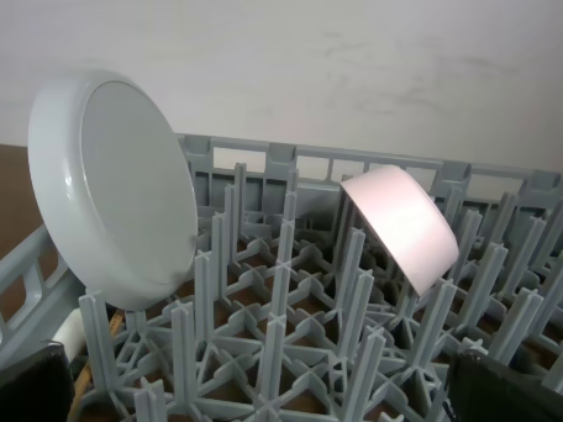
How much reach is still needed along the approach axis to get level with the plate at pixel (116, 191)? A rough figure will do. Estimated 17 centimeters.
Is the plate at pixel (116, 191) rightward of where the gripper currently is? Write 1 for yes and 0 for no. 0
